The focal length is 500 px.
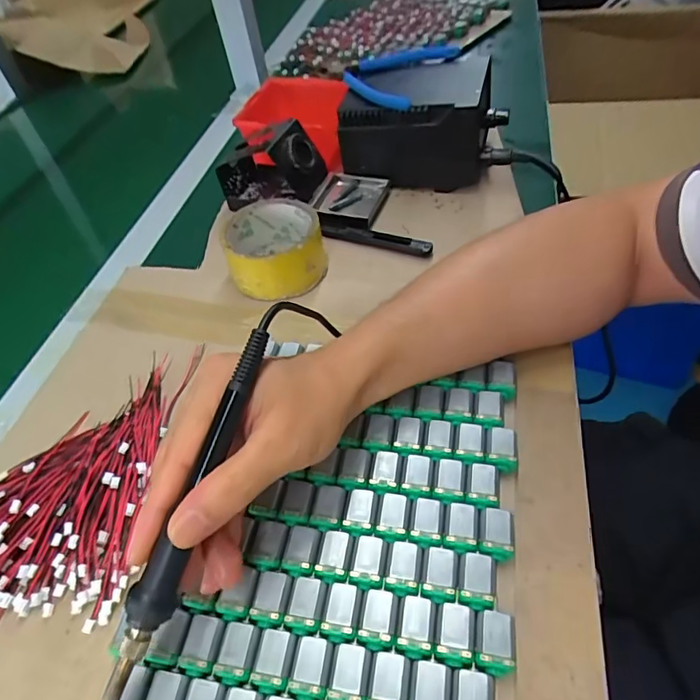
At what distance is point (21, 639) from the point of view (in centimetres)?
27.4

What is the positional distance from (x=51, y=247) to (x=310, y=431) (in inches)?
41.25

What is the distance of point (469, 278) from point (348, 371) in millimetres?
105

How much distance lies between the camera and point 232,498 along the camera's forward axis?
222 mm

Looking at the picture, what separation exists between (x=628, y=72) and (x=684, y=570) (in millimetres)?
1106

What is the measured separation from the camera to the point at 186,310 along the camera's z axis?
42.6 cm

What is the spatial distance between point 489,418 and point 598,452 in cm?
20.1

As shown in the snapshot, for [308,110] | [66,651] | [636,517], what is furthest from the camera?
[308,110]

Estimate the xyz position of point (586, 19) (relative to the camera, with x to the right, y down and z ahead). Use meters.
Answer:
(0.441, -0.616, 0.924)

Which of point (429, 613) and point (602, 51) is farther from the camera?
point (602, 51)

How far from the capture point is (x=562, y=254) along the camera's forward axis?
32.7 centimetres

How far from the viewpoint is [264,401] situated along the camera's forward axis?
0.24 m

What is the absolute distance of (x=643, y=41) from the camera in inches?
39.69

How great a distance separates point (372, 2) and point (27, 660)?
95.1cm

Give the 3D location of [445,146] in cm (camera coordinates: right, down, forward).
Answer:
(9.1, -19.3, 47.0)

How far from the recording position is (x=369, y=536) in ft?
0.92

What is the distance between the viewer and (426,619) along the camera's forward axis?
25.1 centimetres

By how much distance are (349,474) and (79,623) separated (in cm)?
17.2

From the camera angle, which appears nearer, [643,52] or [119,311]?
[119,311]

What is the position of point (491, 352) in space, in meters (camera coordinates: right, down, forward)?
(0.096, 0.002, 0.339)

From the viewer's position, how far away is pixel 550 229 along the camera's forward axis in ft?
1.06

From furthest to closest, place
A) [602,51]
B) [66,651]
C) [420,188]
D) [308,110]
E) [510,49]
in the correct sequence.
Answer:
1. [602,51]
2. [510,49]
3. [308,110]
4. [420,188]
5. [66,651]

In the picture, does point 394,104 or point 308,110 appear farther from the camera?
point 308,110
